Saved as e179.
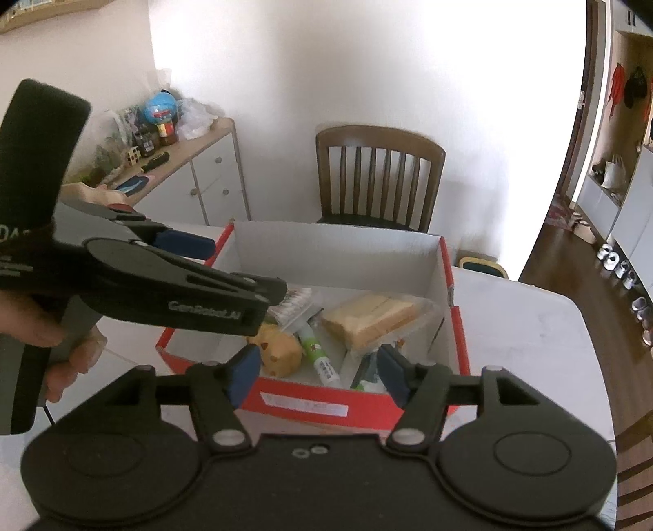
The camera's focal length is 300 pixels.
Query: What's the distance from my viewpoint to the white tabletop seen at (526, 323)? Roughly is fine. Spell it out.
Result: fourteen inches
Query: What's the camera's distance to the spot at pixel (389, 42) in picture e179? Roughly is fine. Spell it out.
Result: twenty-eight inches
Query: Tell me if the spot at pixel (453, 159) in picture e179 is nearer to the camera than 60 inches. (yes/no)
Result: yes
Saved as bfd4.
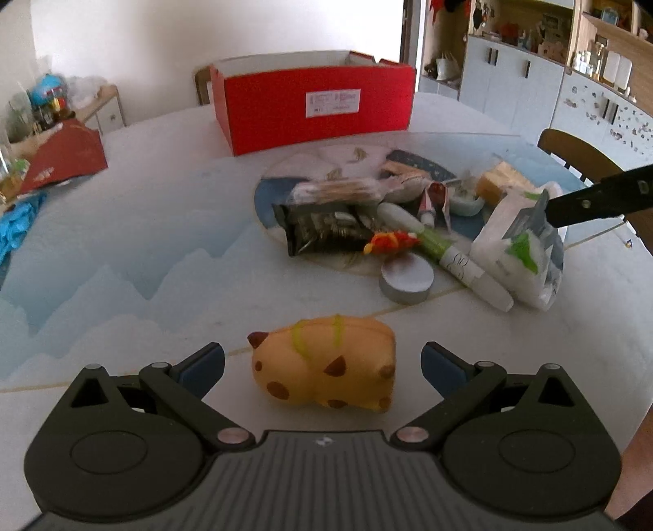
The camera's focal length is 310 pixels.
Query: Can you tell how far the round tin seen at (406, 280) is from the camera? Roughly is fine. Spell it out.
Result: nine inches
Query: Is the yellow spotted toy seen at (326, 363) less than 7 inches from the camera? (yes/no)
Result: yes
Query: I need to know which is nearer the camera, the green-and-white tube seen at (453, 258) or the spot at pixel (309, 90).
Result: the green-and-white tube seen at (453, 258)
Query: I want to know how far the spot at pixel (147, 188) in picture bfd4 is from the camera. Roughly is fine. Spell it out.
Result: fourteen inches
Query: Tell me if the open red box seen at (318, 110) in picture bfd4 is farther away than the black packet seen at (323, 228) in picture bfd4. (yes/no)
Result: yes
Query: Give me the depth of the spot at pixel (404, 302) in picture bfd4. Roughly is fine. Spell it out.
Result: nine inches
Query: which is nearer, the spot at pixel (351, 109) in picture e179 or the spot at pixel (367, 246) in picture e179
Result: the spot at pixel (367, 246) in picture e179
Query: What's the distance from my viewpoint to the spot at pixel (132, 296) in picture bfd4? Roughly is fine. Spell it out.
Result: nine inches
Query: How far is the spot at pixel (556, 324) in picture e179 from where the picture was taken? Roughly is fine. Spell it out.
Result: fourteen inches
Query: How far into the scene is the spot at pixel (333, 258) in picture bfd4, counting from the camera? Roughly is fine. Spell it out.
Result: ten inches
